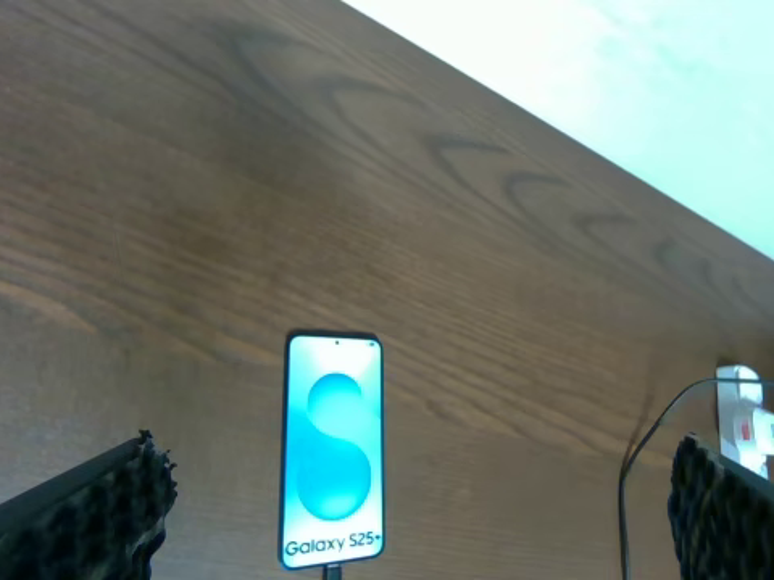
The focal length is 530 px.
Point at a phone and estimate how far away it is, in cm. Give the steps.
Position in the image: (331, 485)
Opposite edges: (282, 449), (382, 449)
Size in the image = 382 - 282 = 100 px
Physical size ≈ 7.4 cm
Distance = focal length * physical size / size in the image = 530 * 7.4 / 100 = 39.2 cm
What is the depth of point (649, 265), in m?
0.63
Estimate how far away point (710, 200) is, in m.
0.69
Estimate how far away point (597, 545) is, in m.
0.49
